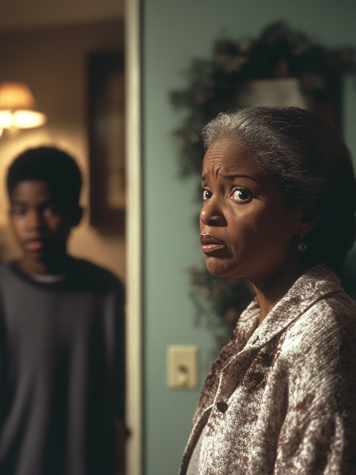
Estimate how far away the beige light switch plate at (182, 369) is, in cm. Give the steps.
Edge pixels: (182, 345), (182, 389)
Physical size ≈ 11.9 cm
Size in pixels = 389 - 345 = 44 px
Focal length ≈ 420 px
Distance from the camera = focal length * physical size / size in pixels = 420 * 11.9 / 44 = 113.6 cm
